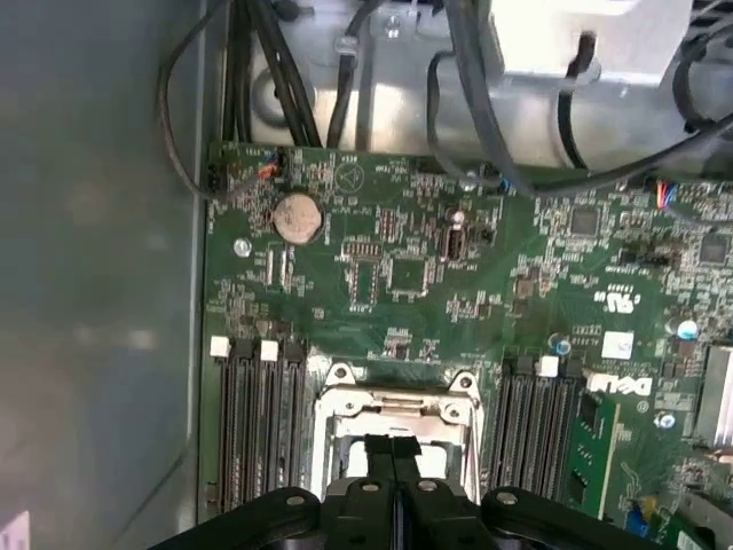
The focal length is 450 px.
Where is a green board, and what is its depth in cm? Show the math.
Position in the image: (424, 277)
Edges: (204, 332), (712, 341)
Apparent size = √((712 - 204)² + (341 - 332)²) = 508 px
Real size ≈ 22.9 cm
Depth = focal length · real size / apparent size = 450 · 22.9 / 508 = 20.3 cm
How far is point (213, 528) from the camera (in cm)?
9.5
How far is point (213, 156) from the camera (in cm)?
19.2
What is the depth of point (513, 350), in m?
0.203
